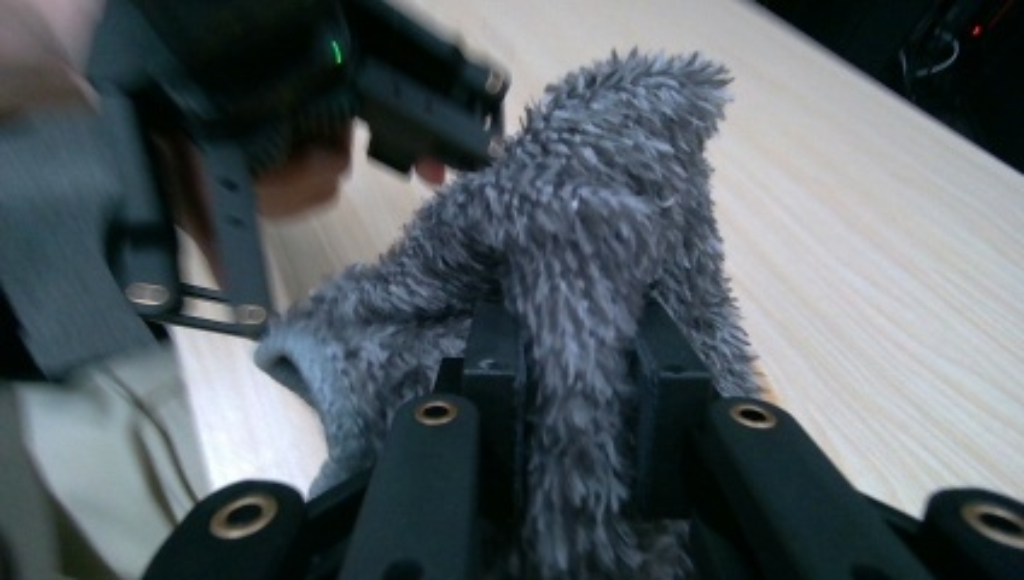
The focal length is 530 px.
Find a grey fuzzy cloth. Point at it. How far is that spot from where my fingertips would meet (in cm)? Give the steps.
Where the fingertips would meet: at (552, 320), depth: about 11.2 cm
Grey fuzzy cloth: at (573, 230), depth: about 8.0 cm
Ahead = object depth - fingertip depth = 8.0 - 11.2 = -3.2 cm
Right of the fingertips: about 0.1 cm
Down from the fingertips: about -1.6 cm
Total distance = sqrt(ahead^2 + right^2 + down^2) = sqrt((-3.2)^2 + 0.1^2 + (-1.6)^2) = 3.6 cm
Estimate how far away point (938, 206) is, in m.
0.384
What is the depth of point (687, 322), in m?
0.096
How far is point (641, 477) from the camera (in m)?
0.076
